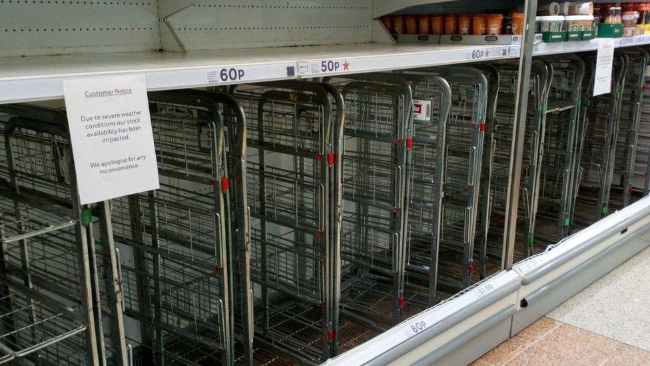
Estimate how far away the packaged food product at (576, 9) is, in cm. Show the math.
Edges: (564, 8), (593, 8)
Physical size ≈ 16.3 cm
Apparent size = 593 - 564 = 29 px
Focal length ≈ 570 px
Distance from the camera = focal length * physical size / apparent size = 570 * 16.3 / 29 = 320.4 cm
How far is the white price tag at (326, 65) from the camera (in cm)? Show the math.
Edges: (297, 69), (350, 65)
Physical size ≈ 17.7 cm
Apparent size = sqrt((350 - 297)^2 + (69 - 65)^2) = 53 px
Distance from the camera = focal length * physical size / apparent size = 570 * 17.7 / 53 = 190.4 cm
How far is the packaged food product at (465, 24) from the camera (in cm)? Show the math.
Edges: (464, 14), (464, 35)
Physical size ≈ 10.0 cm
Apparent size = 35 - 14 = 21 px
Distance from the camera = focal length * physical size / apparent size = 570 * 10.0 / 21 = 271.4 cm
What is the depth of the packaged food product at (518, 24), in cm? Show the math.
Edges: (517, 12), (517, 34)
Physical size ≈ 10.8 cm
Apparent size = 34 - 12 = 22 px
Distance from the camera = focal length * physical size / apparent size = 570 * 10.8 / 22 = 279.8 cm
